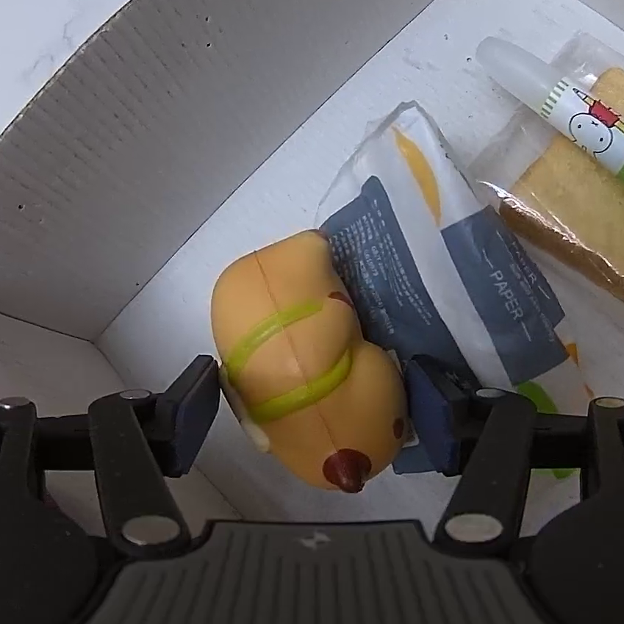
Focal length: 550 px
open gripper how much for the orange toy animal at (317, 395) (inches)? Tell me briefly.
The orange toy animal at (317, 395): about 1.6 in.

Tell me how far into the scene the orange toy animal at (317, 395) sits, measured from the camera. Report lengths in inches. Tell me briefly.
Maybe 5.3 in.

